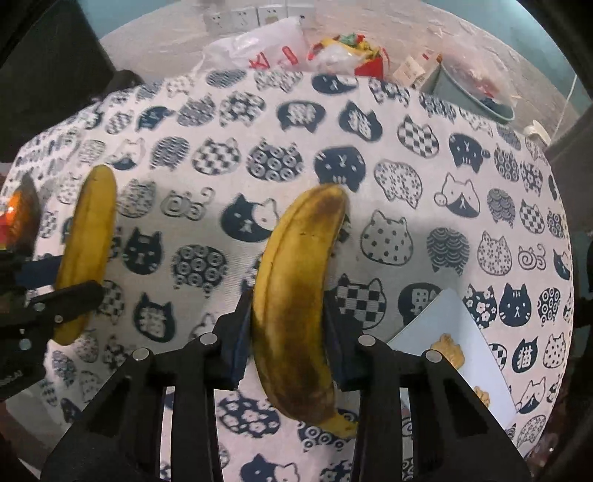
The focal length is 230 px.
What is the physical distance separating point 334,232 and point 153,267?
127mm

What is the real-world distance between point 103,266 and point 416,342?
7.84 inches

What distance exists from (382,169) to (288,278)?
108 millimetres

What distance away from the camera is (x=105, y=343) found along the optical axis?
126mm

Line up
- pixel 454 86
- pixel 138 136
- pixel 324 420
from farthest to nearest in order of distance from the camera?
pixel 454 86 > pixel 138 136 > pixel 324 420

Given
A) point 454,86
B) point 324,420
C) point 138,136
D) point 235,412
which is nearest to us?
point 324,420

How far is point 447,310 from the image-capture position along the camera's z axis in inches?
4.66

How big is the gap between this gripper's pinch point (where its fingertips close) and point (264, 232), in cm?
4.9

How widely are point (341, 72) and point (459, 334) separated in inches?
18.95

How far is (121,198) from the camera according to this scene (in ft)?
0.526

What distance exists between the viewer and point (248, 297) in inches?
4.36

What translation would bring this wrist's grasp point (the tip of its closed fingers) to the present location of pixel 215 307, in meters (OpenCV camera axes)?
(-0.047, 0.007, 0.008)

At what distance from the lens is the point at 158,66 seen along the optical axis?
58.3cm

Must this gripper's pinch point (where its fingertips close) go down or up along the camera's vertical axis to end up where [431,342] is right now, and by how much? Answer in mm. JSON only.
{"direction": "down", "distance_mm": 28}

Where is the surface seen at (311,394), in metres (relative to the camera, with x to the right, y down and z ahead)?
(0.012, 0.072, 0.088)

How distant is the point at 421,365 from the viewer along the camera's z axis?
63 millimetres

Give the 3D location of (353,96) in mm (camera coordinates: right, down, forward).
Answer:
(55, -118, 156)

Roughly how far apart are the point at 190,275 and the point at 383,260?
0.128m

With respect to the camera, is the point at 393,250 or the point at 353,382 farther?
the point at 393,250

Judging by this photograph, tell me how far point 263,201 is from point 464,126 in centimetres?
19.4

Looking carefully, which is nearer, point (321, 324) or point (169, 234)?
point (321, 324)

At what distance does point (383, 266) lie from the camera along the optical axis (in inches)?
5.40

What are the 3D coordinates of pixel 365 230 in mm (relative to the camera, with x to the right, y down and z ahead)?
(52, -7, 143)

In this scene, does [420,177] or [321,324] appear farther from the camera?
[420,177]

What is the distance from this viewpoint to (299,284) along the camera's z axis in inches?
4.07

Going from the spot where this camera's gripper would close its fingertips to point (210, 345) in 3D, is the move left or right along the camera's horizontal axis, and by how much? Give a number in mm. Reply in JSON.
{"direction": "left", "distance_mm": 29}

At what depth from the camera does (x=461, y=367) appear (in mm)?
102
